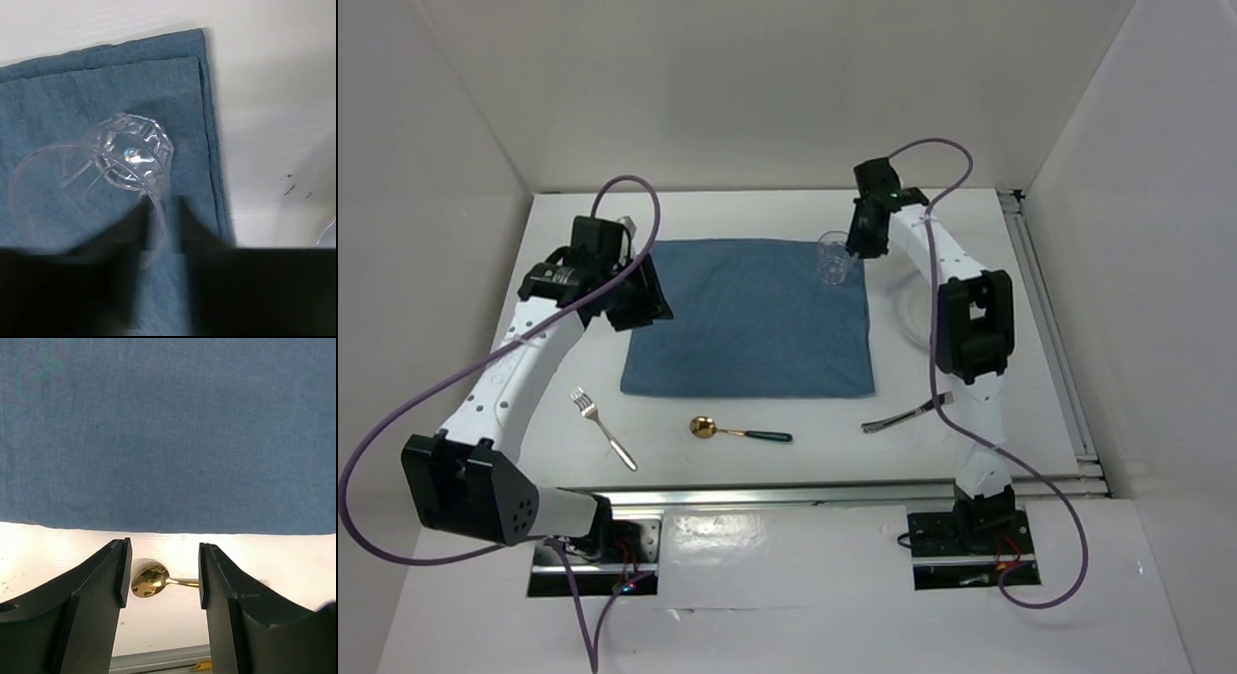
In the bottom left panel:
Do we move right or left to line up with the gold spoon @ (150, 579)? left
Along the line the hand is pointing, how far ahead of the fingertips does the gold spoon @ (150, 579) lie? 8.6 cm
